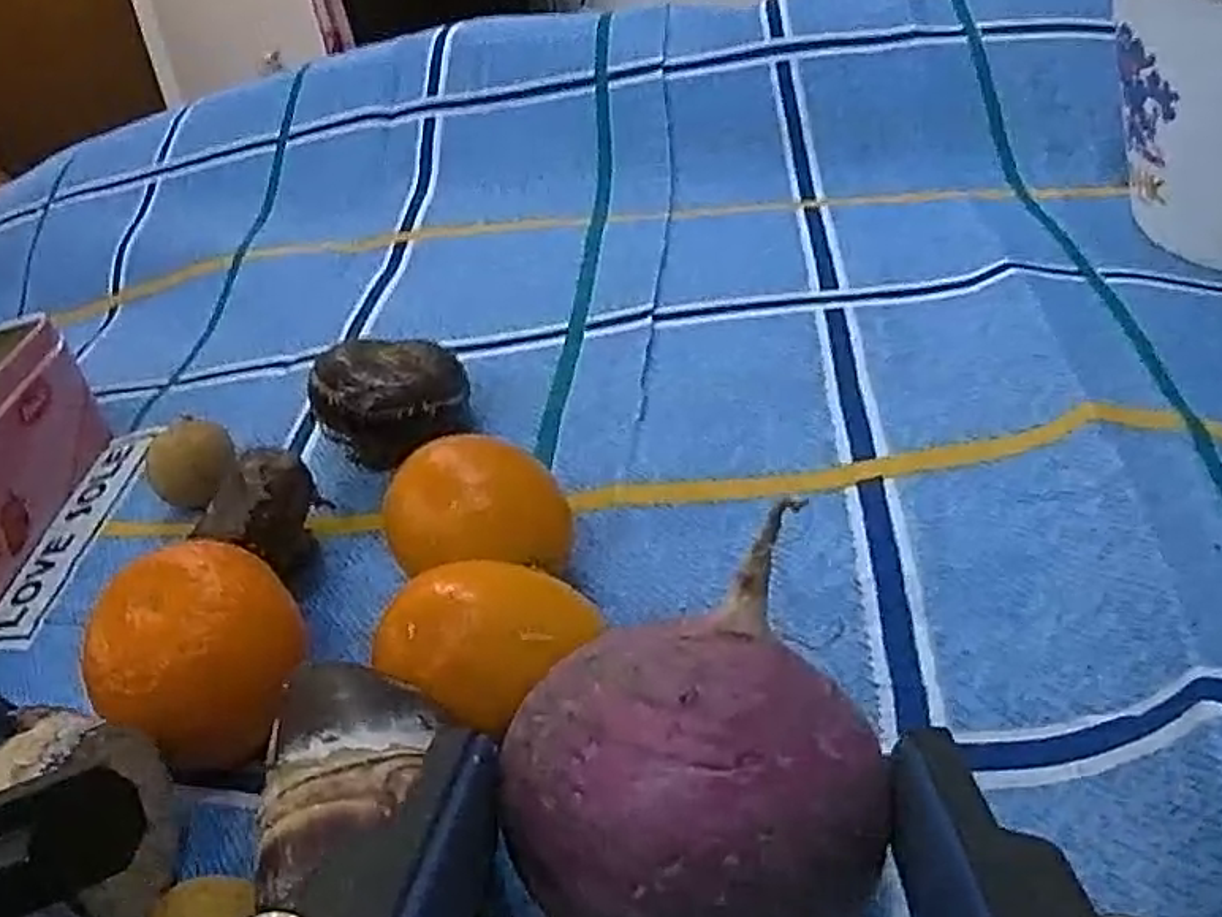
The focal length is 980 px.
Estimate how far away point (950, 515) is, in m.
0.191
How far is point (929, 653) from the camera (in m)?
0.166
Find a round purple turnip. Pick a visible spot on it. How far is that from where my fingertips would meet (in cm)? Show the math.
Where the fingertips would meet: at (693, 766), depth: about 12.9 cm
Round purple turnip: at (697, 811), depth: about 9.8 cm
Ahead = object depth - fingertip depth = 9.8 - 12.9 = -3.1 cm
Right of the fingertips: about 0.0 cm
Down from the fingertips: about -0.4 cm
Total distance = sqrt(ahead^2 + right^2 + down^2) = sqrt((-3.1)^2 + 0.0^2 + (-0.4)^2) = 3.1 cm
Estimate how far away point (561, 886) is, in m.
0.102
